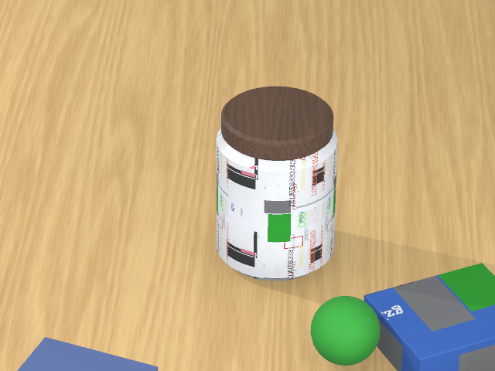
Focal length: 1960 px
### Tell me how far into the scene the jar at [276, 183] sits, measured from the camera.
1.24 m

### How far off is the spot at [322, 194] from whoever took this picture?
1.26 m

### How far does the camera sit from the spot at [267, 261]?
1.27 m

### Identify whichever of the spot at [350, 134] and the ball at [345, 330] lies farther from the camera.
the spot at [350, 134]

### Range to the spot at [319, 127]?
1.24 m

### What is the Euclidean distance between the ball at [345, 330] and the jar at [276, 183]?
0.11 m

